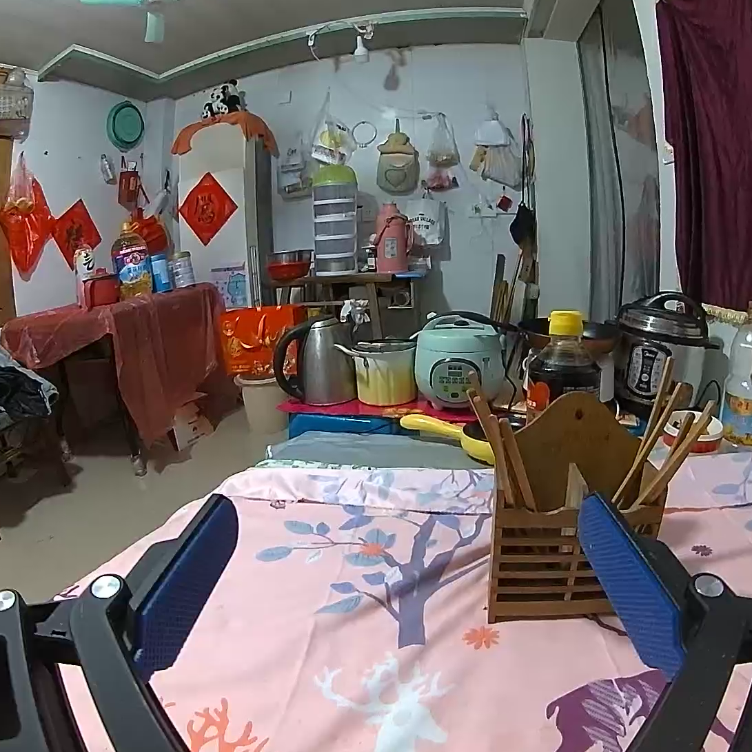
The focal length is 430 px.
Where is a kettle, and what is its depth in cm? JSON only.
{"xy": [324, 380], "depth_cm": 107.2}
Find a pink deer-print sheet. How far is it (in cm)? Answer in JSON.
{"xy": [344, 666], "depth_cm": 27.6}
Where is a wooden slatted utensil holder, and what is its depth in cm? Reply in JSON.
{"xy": [573, 451], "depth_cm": 35.8}
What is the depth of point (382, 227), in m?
2.078
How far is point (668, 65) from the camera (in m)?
0.811
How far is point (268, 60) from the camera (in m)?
2.017
